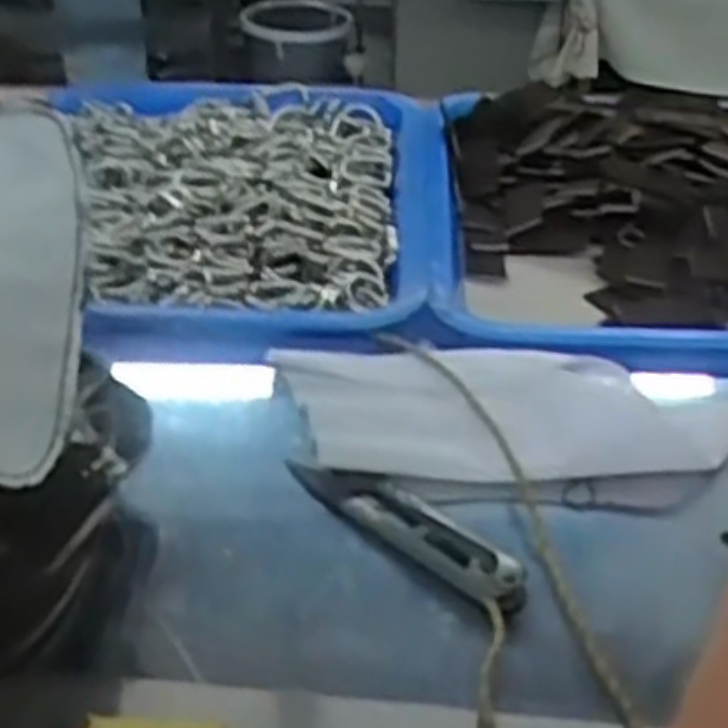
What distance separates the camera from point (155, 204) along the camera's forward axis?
0.57m

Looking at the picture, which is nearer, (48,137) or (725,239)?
(48,137)

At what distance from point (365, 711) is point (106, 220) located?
31.4 cm

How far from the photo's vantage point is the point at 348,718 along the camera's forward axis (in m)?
0.32

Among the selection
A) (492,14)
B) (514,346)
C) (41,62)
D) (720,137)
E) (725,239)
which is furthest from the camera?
(41,62)

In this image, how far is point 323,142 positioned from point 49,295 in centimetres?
36.3

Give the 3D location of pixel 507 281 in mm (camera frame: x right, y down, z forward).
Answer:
(70, -40, 562)

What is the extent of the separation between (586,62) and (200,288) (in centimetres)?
192.9

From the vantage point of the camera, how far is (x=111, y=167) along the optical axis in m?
0.60

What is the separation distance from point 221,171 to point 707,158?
25.5 cm

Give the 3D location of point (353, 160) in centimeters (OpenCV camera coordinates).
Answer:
(-0.5, -11.1, 63.8)

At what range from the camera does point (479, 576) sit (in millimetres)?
363

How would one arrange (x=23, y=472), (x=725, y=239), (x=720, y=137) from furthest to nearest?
1. (x=720, y=137)
2. (x=725, y=239)
3. (x=23, y=472)

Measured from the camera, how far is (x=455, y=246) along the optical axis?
567 millimetres

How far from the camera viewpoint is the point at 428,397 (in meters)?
0.45

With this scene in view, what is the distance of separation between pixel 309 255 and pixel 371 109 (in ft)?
0.58

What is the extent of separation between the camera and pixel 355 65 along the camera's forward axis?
2.63m

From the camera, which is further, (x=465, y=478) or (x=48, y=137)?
(x=465, y=478)

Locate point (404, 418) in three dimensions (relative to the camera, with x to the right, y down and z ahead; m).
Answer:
(0.015, 0.020, 0.435)

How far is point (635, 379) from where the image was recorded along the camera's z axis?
1.445 feet

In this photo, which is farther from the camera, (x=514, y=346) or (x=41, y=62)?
(x=41, y=62)

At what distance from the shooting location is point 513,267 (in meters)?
0.58

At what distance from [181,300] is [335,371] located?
9.3cm
